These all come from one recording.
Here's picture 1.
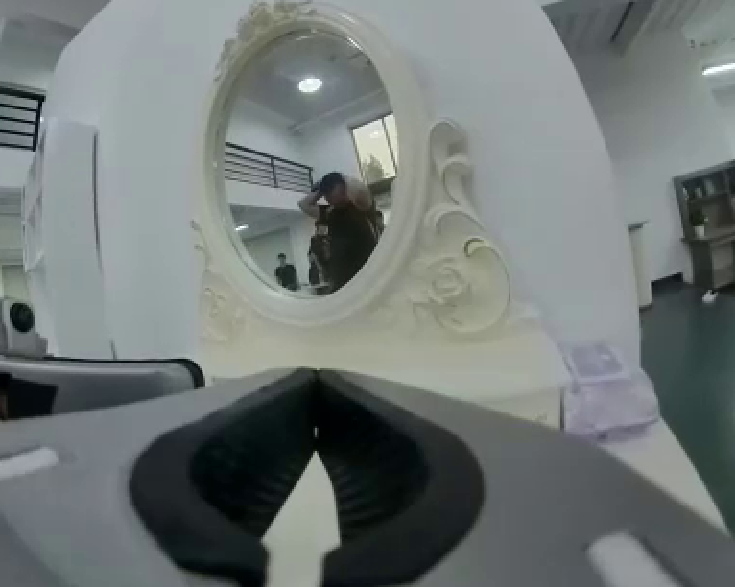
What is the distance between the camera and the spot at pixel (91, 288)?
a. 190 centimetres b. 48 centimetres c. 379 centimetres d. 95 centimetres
d
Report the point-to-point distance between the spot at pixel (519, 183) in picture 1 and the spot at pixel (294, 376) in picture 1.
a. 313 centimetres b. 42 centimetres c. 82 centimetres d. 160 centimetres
b
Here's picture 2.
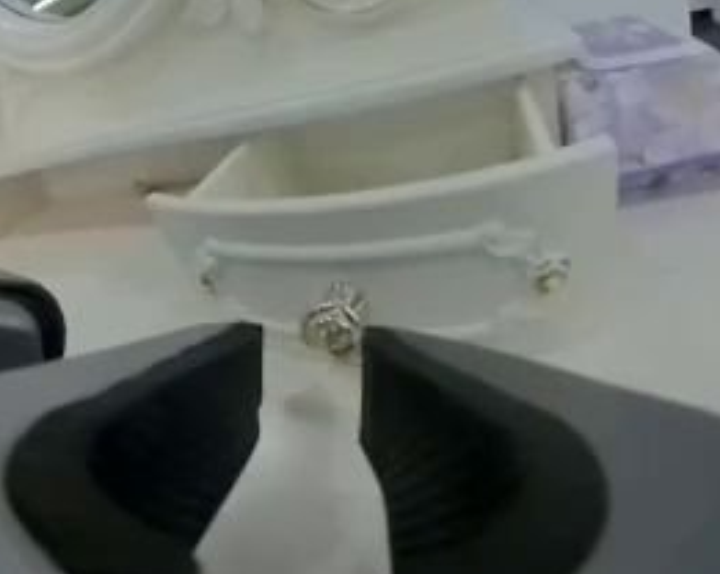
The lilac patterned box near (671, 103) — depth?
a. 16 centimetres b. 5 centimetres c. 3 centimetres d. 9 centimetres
a
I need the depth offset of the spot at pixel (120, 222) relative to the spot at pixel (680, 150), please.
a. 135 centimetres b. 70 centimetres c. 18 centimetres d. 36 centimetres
c
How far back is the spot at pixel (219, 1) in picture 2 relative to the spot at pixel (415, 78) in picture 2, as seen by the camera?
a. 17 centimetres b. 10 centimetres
b
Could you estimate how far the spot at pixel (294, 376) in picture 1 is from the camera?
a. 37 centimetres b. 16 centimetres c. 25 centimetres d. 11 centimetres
d
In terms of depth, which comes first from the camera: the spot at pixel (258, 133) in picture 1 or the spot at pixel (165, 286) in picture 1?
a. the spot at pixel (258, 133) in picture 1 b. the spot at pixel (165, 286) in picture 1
a
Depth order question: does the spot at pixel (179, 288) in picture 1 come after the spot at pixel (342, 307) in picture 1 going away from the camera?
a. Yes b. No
a
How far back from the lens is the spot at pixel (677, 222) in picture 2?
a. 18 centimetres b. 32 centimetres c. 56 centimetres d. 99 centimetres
a
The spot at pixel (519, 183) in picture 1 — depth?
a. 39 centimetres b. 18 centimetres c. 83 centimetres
a
